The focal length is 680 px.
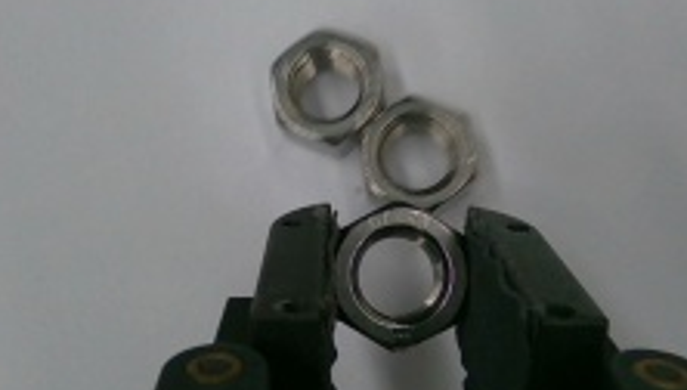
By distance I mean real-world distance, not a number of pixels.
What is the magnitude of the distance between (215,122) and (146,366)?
0.169 feet

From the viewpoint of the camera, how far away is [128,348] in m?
0.134

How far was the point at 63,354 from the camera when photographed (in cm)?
13.4

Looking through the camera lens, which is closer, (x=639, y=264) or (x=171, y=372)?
(x=171, y=372)

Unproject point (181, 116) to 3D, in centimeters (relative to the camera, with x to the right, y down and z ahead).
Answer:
(-3.4, -1.6, 14.1)

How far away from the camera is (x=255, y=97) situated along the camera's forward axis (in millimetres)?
140

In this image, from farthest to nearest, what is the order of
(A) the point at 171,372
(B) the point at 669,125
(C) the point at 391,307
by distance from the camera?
(B) the point at 669,125 → (C) the point at 391,307 → (A) the point at 171,372

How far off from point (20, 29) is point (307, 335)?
11.3cm

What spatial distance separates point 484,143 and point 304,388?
7.6 centimetres

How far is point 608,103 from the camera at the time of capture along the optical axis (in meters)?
0.134

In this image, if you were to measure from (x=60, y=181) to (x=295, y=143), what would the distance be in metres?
0.050

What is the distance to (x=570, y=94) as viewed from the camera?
13.5 centimetres

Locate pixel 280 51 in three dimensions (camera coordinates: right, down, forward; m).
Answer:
(-0.013, -0.030, 0.142)

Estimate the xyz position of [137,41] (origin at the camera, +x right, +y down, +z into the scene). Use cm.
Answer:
(-4.4, -3.3, 14.4)

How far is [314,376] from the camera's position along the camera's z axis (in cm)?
7.3

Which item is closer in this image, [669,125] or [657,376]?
[657,376]

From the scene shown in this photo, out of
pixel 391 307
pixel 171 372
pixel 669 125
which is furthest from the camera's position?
pixel 669 125

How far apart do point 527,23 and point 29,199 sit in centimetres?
11.0

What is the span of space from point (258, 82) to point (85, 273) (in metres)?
0.053

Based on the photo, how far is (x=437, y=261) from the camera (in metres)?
0.099

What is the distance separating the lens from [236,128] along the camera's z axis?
0.457ft

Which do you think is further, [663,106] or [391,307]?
[663,106]

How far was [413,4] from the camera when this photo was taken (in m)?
0.141
